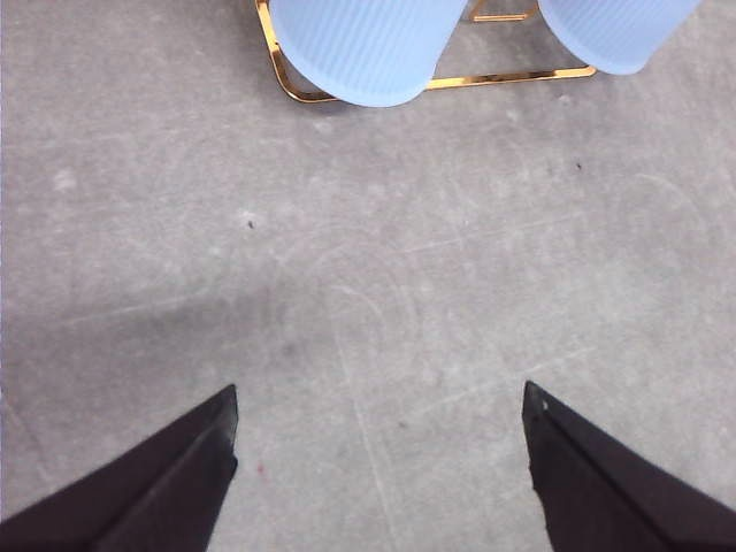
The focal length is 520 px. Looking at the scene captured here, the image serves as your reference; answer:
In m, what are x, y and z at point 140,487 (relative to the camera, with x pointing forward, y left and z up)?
(0.082, 0.038, -0.033)

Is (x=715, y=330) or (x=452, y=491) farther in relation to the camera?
(x=715, y=330)

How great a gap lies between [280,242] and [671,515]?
21.1cm

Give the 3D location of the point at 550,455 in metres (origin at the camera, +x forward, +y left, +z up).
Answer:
(0.106, -0.034, -0.037)

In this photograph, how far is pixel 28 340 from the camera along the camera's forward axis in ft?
0.687

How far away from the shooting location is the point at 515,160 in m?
0.327

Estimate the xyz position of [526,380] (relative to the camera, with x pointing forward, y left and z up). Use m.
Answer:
(0.288, -0.079, -0.058)

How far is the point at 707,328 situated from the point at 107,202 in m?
0.364

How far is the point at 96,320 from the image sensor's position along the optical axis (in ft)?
0.723

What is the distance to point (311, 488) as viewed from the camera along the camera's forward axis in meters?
0.234

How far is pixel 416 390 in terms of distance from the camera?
264mm

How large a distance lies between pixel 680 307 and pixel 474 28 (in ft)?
0.746

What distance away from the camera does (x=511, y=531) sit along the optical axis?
0.860 ft

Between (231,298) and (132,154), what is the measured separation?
8.1cm

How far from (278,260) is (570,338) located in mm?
174

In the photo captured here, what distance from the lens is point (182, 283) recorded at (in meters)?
0.236

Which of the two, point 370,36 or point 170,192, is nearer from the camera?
point 370,36

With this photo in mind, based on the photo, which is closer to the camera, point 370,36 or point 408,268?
point 370,36

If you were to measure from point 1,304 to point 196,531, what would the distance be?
0.165 meters

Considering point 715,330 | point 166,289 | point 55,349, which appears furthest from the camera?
point 715,330

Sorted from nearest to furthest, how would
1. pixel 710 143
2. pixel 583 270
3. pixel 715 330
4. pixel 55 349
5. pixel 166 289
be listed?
pixel 55 349 → pixel 166 289 → pixel 583 270 → pixel 715 330 → pixel 710 143

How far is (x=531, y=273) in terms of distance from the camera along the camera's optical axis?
30.9 centimetres

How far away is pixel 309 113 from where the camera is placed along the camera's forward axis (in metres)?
0.283
